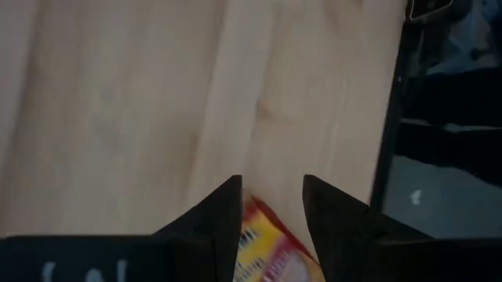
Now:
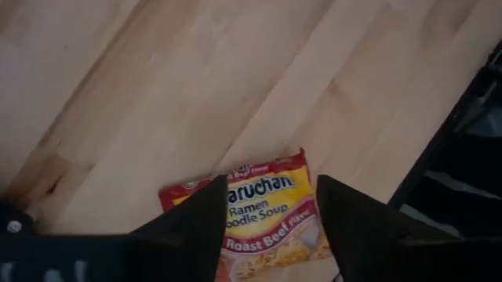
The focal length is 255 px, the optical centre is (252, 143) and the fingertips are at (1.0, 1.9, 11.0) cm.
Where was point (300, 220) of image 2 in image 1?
[281, 266]
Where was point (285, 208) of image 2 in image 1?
[263, 261]
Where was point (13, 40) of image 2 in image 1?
out of view
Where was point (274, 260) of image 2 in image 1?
out of view
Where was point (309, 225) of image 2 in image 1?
[292, 265]
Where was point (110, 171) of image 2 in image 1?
out of view
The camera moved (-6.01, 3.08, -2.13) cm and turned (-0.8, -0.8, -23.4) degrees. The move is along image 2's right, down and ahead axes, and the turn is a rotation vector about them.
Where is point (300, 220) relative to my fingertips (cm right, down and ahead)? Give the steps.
In image 1: (281, 266)
Lens distortion: small
Corrected for the turn = (281, 266) rotated by (0.8, 0.8, 23.4) degrees = (234, 264)
Shift in x = 234 − 300 = -66 px
Pixels from centre = 234 − 252 = -18 px
Depth = (focal length × move right − pixels from centre × move ahead) / shift = (255 × (-6.01) − (-18) × (-2.13)) / (-66) = (-1532.55 − 38.34) / (-66) = -1570.89 / (-66) = 23.8 cm
Right of the camera = (x − centre x) × depth / focal length = (300 − 252) × 23.8 / 255 = 4.5 cm
Down from the camera = (y − centre y) × depth / focal length = (220 − 143) × 23.8 / 255 = 7.2 cm
Offset = (right, down, depth) − fingertips = (4.5, 7.2, 23.8) − (1.0, 1.9, 11.0) = (3.5, 5.3, 12.8) cm
If I closed now, would that point be between the fingertips? no
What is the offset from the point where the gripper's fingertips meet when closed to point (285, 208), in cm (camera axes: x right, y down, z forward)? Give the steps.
In image 1: (263, 261)
Lens distortion: small
Corrected for the turn = (263, 261) rotated by (0.8, 0.8, 23.4) degrees = (220, 252)
Shift in x = 220 − 285 = -65 px
Pixels from centre = 220 − 252 = -32 px
Depth = (focal length × move right − pixels from centre × move ahead) / shift = (255 × (-6.01) − (-32) × (-2.13)) / (-65) = (-1532.55 − 68.16) / (-65) = -1600.71 / (-65) = 24.6 cm
Right of the camera = (x − centre x) × depth / focal length = (285 − 252) × 24.6 / 255 = 3.2 cm
Down from the camera = (y − centre y) × depth / focal length = (208 − 143) × 24.6 / 255 = 6.3 cm
Offset = (right, down, depth) − fingertips = (3.2, 6.3, 24.6) − (1.0, 1.9, 11.0) = (2.2, 4.4, 13.6) cm
If I closed now, would that point be between the fingertips? no
